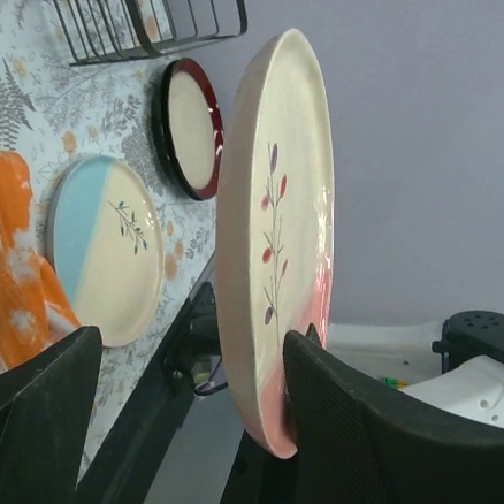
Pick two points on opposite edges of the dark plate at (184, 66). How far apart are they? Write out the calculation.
Real size: about 19.6 cm
Edges: (187, 59), (187, 195)
Size in the image = 195 - 59 = 136 px
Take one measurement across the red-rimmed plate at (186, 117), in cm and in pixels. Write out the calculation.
Real size: about 19.5 cm
Edges: (187, 59), (187, 193)
Size in the image = 193 - 59 = 134 px
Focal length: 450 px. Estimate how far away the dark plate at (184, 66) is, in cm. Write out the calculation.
Depth = focal length * real size / size in the image = 450 * 19.6 / 136 = 64.9 cm
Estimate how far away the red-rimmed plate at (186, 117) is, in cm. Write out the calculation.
Depth = focal length * real size / size in the image = 450 * 19.5 / 134 = 65.5 cm
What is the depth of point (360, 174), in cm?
74.8
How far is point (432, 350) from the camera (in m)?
0.484
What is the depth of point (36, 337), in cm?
36.0
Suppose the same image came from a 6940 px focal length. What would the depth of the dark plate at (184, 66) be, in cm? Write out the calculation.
Depth = focal length * real size / size in the image = 6940 * 19.6 / 136 = 1000.2 cm
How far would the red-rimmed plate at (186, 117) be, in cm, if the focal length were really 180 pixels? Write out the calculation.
Depth = focal length * real size / size in the image = 180 * 19.5 / 134 = 26.2 cm
